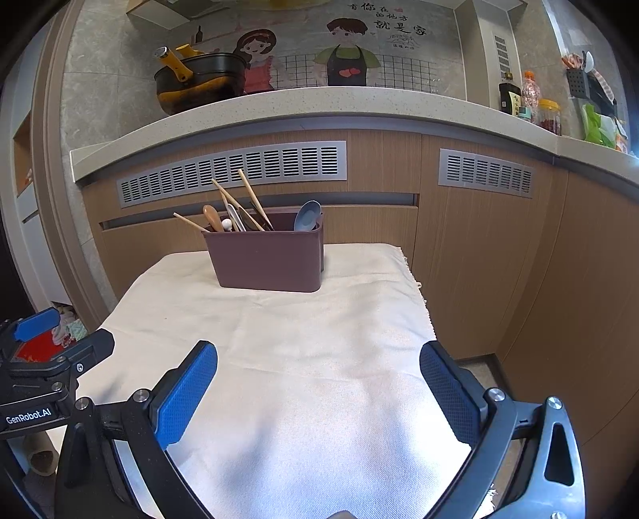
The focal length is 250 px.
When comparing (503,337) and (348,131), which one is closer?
(348,131)

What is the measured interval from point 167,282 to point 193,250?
0.487 ft

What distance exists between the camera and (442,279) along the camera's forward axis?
55.8 centimetres

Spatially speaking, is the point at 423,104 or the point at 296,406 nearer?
the point at 296,406

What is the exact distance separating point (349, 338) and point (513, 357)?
70.8 centimetres

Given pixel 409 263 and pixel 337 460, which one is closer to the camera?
pixel 337 460

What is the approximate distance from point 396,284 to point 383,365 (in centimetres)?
15.8

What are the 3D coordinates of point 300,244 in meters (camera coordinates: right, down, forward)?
(-0.025, -0.037, 0.341)

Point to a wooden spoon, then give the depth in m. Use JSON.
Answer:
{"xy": [212, 218], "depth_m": 0.376}

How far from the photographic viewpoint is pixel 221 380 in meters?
0.240

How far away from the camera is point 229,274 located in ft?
1.274

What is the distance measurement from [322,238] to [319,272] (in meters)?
0.052

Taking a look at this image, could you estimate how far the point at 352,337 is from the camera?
29.0cm

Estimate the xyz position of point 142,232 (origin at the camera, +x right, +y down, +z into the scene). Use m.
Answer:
(-0.474, -0.105, 0.535)

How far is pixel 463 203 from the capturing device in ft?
1.510

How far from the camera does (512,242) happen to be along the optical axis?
0.491 metres

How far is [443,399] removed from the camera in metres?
0.081

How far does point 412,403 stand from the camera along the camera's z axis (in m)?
0.199
